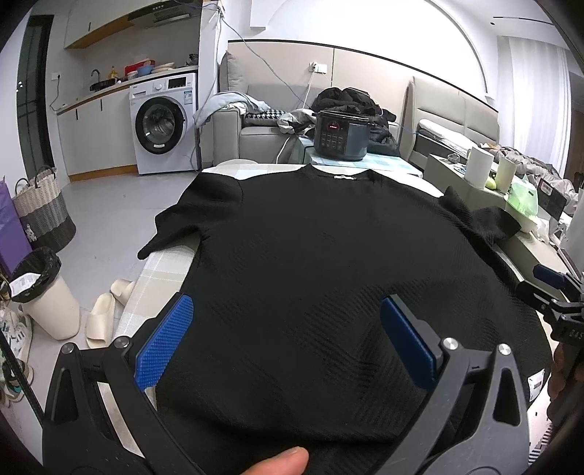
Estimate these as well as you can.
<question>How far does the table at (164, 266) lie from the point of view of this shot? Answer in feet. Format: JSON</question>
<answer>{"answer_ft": 1.1}</answer>
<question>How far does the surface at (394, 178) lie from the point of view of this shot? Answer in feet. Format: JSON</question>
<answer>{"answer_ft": 2.4}</answer>
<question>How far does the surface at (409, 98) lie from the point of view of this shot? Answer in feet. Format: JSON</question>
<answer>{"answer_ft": 7.4}</answer>
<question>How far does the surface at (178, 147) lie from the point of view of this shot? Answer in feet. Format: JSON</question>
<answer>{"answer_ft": 6.6}</answer>
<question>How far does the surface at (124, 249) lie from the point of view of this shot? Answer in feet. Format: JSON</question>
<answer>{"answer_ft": 4.1}</answer>
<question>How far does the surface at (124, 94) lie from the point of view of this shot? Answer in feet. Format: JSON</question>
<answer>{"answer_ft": 5.5}</answer>
